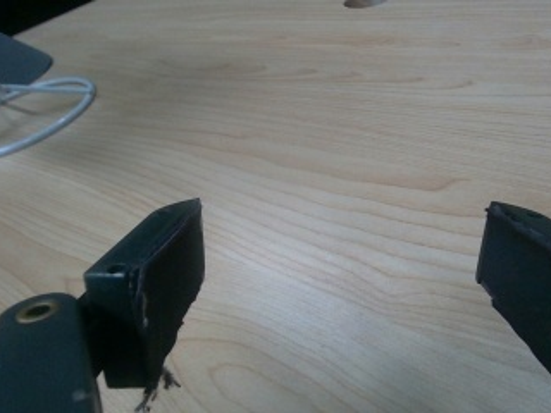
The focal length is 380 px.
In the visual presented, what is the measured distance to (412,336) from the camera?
5.06 inches

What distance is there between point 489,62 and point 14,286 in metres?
0.32

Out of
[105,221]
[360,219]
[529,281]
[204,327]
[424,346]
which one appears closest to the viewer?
[529,281]

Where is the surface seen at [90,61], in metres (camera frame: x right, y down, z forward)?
(-0.211, -0.167, 0.444)

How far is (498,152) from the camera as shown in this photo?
184mm

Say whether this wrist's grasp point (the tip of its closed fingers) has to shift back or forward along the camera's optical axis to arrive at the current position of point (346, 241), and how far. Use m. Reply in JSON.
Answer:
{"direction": "forward", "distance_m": 0.054}

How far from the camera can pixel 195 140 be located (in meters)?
0.26

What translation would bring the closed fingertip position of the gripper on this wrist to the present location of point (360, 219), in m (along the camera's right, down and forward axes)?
(0.023, 0.000, 0.062)

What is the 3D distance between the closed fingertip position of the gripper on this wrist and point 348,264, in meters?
0.05

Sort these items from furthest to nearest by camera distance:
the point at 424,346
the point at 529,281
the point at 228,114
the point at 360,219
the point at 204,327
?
the point at 228,114 → the point at 360,219 → the point at 204,327 → the point at 424,346 → the point at 529,281

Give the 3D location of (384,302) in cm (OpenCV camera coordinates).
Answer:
(4.2, 3.7, 14.0)

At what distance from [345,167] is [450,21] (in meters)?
0.21

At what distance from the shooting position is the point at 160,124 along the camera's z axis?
28.9cm

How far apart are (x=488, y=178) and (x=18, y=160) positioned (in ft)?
1.06

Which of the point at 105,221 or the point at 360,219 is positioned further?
the point at 105,221

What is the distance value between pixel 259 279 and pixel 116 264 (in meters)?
0.10

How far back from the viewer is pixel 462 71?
0.25 meters

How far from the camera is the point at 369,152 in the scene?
0.21 m

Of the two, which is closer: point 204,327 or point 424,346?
point 424,346

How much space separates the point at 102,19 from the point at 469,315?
0.66 meters

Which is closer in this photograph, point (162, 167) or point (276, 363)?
point (276, 363)

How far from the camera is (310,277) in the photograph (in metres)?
0.16

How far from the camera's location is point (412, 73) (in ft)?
0.86

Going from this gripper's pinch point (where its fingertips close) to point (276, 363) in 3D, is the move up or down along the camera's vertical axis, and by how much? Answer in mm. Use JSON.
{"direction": "down", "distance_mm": 50}

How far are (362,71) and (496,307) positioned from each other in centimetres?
23.2

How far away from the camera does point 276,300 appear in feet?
0.50

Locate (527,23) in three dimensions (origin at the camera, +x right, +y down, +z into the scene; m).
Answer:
(0.198, -0.144, 0.277)
